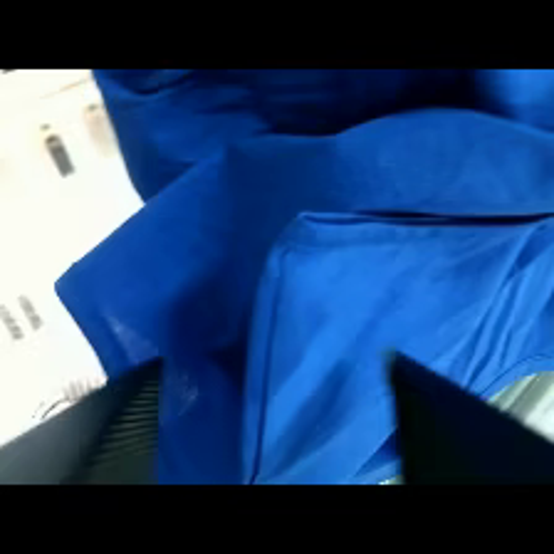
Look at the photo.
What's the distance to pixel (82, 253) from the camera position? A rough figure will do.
20 cm

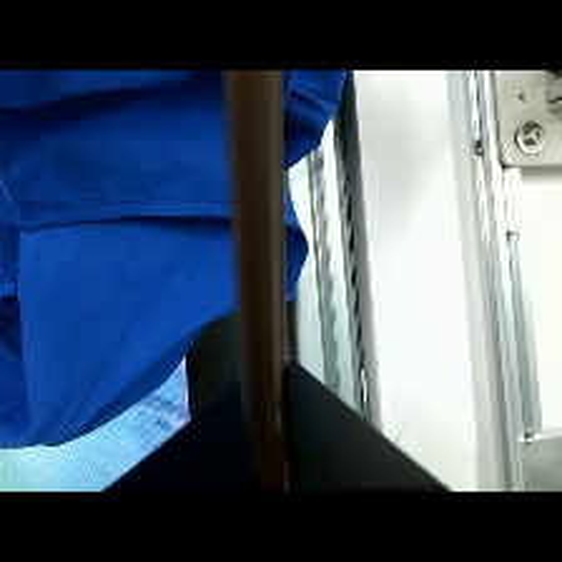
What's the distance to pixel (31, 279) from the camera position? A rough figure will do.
22 cm

